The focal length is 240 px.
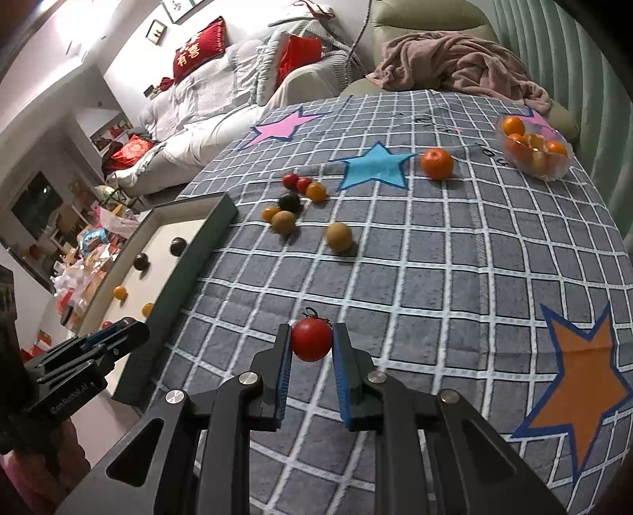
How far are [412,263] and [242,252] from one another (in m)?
0.177

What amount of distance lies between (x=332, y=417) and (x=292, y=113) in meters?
0.663

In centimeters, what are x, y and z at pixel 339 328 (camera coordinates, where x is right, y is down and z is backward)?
(1.3, 2.6, -10.7)

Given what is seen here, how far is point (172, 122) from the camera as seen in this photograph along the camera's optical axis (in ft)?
5.912

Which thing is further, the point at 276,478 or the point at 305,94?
the point at 305,94

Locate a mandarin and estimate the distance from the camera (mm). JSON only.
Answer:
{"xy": [436, 163], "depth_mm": 220}

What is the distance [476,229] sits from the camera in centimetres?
18.4

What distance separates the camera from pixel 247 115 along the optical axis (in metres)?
1.057

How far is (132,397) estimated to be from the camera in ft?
0.570

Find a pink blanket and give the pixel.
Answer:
(454, 59)

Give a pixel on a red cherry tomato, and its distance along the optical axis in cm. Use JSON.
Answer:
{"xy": [312, 344], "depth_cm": 10.4}

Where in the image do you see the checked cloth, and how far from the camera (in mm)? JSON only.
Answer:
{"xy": [435, 277], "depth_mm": 174}

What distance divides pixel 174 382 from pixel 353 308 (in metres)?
0.182

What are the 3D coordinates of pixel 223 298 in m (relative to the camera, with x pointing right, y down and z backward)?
(-0.087, 0.027, -0.233)

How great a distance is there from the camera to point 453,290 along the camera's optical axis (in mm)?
162

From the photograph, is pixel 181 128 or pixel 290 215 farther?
pixel 181 128

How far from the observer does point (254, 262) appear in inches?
9.82

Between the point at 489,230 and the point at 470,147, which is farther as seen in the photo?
the point at 470,147

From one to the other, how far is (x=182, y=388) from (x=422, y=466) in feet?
0.705

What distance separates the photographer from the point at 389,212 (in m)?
0.231

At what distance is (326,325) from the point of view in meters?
0.111
